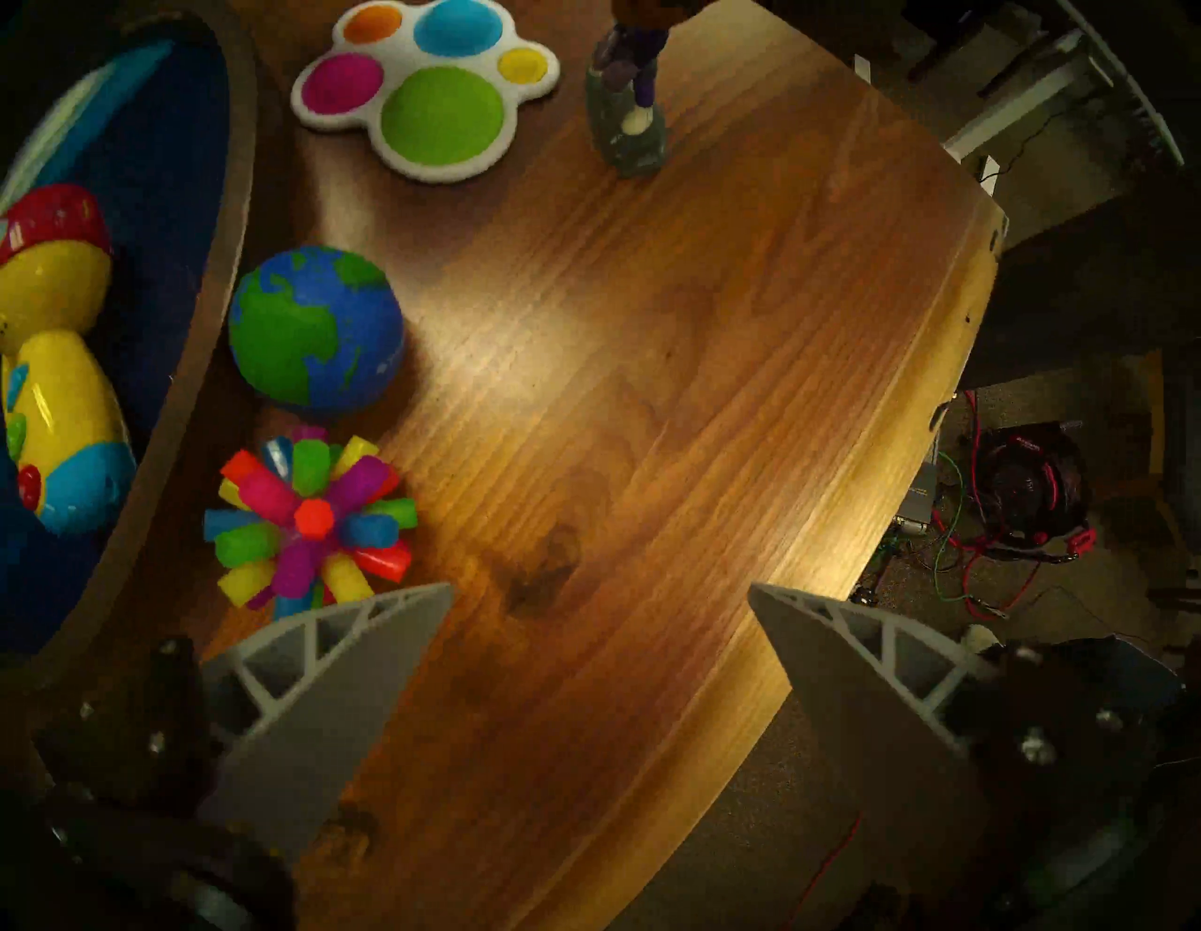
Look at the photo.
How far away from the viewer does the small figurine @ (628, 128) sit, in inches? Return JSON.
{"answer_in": 8.1}
